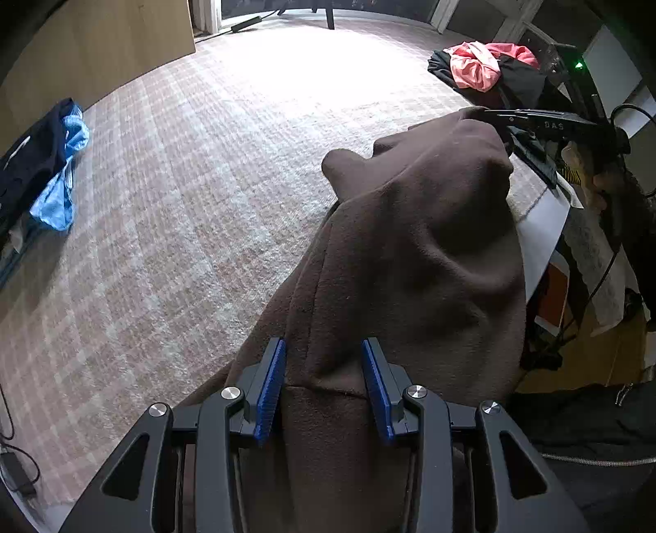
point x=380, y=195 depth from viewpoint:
14.5 centimetres
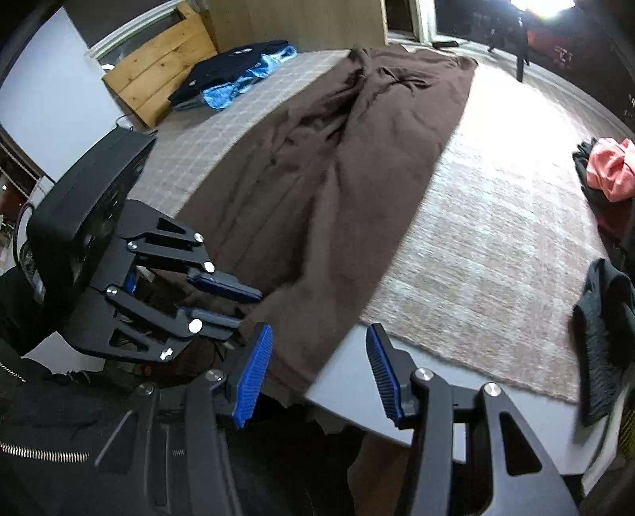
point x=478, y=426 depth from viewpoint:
5.3 centimetres
